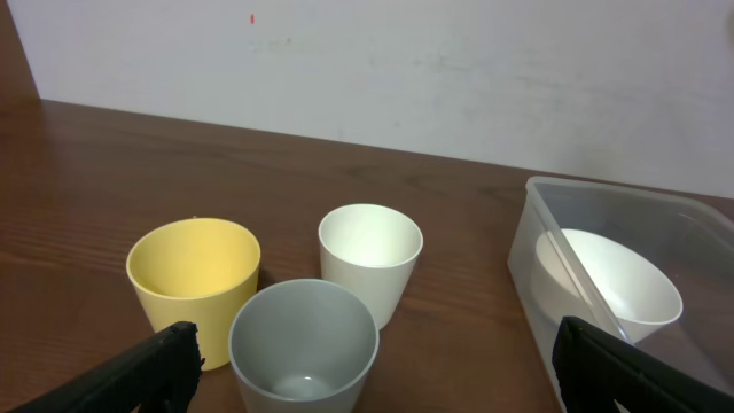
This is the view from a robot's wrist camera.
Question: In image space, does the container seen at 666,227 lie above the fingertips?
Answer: Yes.

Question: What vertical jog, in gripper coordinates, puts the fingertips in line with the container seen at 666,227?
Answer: Down 11cm.

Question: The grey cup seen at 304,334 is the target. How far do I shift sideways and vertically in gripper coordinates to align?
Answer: Left 4cm, down 11cm.

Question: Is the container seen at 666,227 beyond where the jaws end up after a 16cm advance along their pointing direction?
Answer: Yes.

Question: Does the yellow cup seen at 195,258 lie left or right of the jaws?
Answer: Left.

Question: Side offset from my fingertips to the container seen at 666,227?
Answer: Right 29cm.

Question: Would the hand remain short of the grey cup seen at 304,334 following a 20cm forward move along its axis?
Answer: No.

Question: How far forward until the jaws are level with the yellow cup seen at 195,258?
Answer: Approximately 15cm.

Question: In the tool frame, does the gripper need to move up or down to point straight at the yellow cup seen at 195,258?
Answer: Down.

